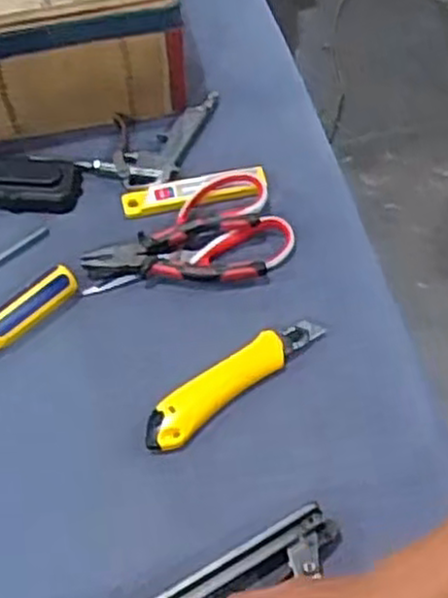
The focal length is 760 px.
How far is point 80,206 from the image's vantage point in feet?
2.34

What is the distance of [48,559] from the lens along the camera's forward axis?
0.55 metres

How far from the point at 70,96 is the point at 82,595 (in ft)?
1.50

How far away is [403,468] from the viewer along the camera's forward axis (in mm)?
580

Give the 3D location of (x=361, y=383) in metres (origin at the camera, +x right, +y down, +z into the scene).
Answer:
(0.115, 0.071, 0.625)

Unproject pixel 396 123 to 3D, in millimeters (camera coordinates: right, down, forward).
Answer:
(389, -391, 1745)

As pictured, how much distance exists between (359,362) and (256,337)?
3.53 inches

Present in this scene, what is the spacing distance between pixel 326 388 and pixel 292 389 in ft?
0.09

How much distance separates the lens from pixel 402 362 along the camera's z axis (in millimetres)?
642

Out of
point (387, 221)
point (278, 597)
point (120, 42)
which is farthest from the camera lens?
point (387, 221)

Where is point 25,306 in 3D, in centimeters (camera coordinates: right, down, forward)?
(-16.5, 0.7, 63.4)

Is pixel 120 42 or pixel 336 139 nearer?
pixel 120 42

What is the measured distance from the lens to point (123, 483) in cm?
57.8

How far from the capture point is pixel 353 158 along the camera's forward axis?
172.9 cm

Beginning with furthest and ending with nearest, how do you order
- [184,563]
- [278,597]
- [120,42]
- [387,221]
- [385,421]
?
[387,221] → [120,42] → [385,421] → [184,563] → [278,597]

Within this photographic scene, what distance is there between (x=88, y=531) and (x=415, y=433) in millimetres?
268

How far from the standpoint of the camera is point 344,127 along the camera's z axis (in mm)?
1779

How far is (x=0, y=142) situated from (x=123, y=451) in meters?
0.35

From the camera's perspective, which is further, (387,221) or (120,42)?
(387,221)

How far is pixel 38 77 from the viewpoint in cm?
70.8

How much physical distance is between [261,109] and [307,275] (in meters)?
0.23

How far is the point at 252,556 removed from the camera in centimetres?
52.3

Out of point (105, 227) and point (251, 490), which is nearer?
point (251, 490)
